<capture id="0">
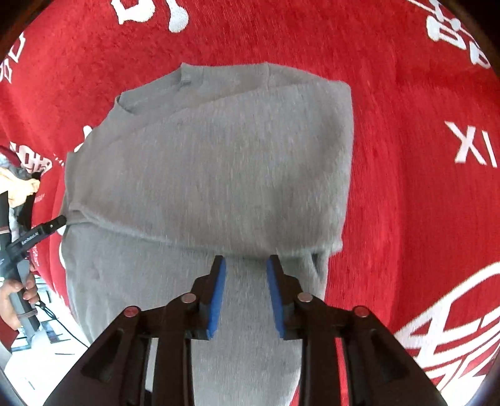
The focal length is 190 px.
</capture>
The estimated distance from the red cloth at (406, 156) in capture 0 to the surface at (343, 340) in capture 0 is 0.160 m.
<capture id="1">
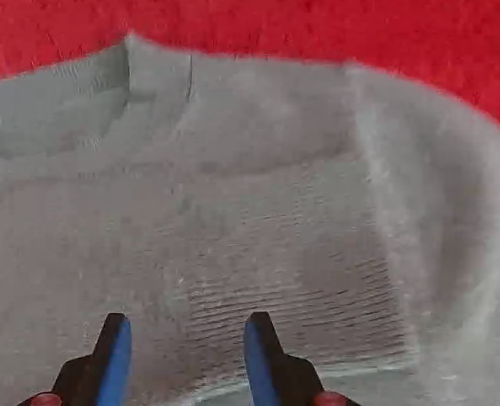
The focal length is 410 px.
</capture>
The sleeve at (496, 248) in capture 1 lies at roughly 0.161 m from the camera.
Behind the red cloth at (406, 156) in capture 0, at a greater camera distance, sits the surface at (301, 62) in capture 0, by 0.024 m.
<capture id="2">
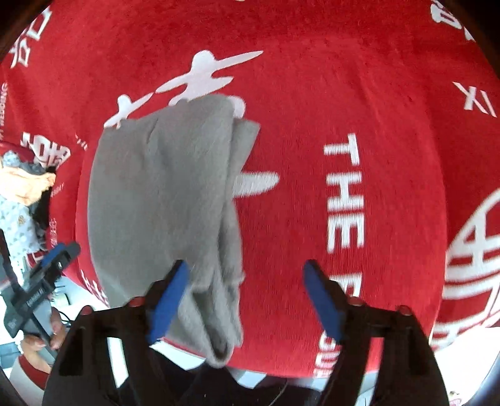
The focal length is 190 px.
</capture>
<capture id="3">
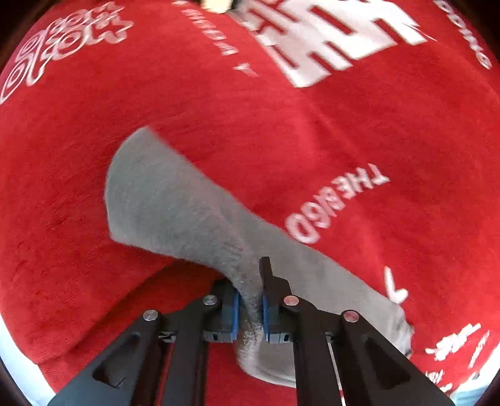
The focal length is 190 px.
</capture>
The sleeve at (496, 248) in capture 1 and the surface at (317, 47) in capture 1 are 0.130 m apart.
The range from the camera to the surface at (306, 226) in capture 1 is 0.173 m.
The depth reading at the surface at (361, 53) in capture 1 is 0.199 m.
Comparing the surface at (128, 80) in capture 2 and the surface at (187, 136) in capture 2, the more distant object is the surface at (128, 80) in capture 2.
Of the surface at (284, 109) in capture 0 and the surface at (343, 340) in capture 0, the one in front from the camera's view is the surface at (343, 340) in capture 0.
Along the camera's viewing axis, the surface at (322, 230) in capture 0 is 0.112 m out.
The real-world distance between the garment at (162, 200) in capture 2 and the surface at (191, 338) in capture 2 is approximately 0.133 m.
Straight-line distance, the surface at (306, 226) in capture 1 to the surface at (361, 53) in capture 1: 0.098 m.
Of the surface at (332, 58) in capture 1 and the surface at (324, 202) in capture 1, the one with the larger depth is the surface at (332, 58) in capture 1.
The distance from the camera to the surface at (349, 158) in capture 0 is 0.117 m.
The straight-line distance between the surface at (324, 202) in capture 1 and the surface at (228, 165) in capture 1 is 0.046 m.
